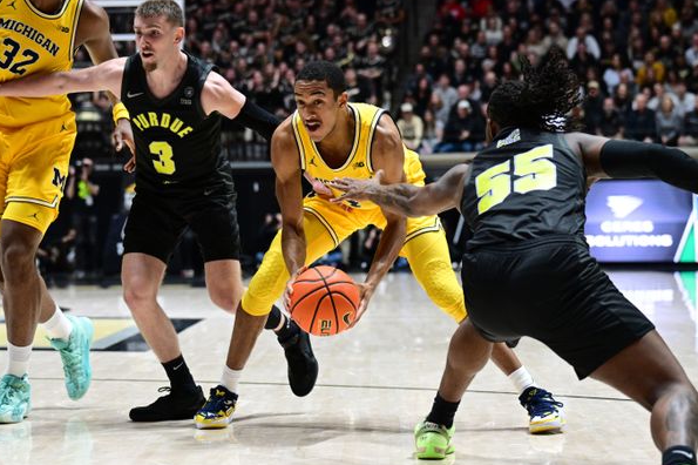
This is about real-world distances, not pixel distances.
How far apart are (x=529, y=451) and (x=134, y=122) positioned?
2506 millimetres

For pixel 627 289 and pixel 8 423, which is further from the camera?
pixel 627 289

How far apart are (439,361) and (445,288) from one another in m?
2.13

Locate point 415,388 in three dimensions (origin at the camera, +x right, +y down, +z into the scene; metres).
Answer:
(0.37, 0.87, 5.87)

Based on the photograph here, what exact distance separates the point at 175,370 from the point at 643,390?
2.56 metres

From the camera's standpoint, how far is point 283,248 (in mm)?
4849

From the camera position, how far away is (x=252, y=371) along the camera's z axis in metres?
6.58

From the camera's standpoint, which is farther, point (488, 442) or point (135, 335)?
point (135, 335)

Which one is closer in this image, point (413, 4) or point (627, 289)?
point (627, 289)

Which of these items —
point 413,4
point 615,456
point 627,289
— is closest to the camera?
point 615,456

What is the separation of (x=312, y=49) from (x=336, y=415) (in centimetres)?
1388

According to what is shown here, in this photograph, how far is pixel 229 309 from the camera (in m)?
5.46

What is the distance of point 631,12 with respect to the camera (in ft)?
59.5

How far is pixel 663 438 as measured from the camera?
3264mm

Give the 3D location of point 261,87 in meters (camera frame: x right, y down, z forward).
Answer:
(-1.45, -2.39, 17.14)

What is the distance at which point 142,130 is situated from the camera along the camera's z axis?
5.22 m

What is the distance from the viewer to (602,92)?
16665 millimetres

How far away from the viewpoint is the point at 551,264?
11.4 ft

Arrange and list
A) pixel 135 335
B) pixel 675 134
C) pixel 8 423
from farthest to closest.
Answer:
pixel 675 134, pixel 135 335, pixel 8 423

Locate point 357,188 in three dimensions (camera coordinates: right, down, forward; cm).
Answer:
(3, -17, 394)

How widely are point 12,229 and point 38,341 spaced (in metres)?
3.23

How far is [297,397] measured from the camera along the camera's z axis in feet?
18.4

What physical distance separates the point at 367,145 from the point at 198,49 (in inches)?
555
